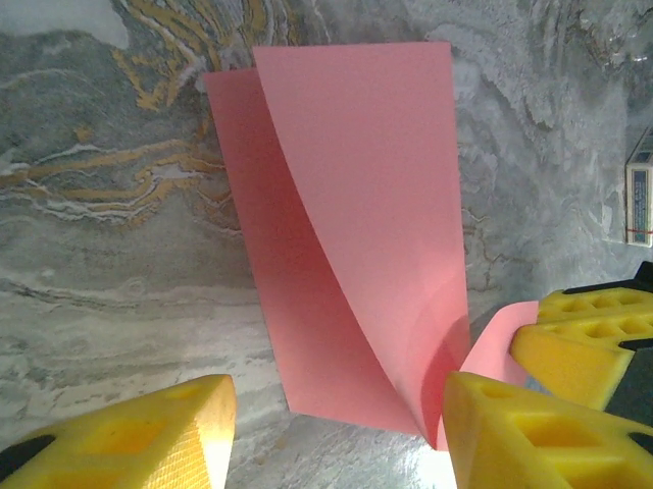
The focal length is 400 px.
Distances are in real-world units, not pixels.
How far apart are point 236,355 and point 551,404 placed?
0.078 metres

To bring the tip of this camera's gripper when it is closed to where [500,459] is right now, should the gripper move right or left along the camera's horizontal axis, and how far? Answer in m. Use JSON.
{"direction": "right", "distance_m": 0.026}

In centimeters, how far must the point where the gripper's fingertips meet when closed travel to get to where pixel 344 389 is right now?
3.3

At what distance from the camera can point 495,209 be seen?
0.634 ft

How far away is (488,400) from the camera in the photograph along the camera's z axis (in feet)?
0.243

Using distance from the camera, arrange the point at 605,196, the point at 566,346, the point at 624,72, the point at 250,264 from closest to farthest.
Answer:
the point at 250,264 < the point at 566,346 < the point at 624,72 < the point at 605,196

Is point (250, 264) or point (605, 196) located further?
point (605, 196)

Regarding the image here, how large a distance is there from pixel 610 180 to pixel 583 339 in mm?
210

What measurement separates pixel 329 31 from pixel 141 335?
0.309 feet

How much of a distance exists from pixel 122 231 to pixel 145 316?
2.1cm

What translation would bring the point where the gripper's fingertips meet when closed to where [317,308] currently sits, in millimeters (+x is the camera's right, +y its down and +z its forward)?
(-5, -17, 20)

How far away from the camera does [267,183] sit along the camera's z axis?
10.0cm

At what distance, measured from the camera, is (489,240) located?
19.5cm

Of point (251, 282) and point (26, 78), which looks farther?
point (251, 282)

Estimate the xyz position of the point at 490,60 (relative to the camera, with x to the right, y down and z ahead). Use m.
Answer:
(0.067, -0.078, 0.167)

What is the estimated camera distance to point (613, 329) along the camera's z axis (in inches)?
6.20

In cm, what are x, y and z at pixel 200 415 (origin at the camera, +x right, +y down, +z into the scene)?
(-2.4, 3.1, 7.3)

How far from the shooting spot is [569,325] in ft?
0.533

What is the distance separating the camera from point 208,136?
9.5cm

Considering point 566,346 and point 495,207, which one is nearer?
point 566,346

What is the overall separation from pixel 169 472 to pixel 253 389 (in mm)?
58

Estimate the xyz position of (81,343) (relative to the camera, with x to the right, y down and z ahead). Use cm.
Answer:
(-5.4, 2.1, 8.5)

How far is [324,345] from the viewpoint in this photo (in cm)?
11.8

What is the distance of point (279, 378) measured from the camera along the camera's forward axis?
0.406 ft

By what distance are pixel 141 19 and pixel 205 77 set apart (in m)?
0.016

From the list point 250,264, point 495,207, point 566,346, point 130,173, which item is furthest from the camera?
point 495,207

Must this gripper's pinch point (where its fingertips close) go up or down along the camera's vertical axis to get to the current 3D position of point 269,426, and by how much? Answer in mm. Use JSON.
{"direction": "down", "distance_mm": 22}
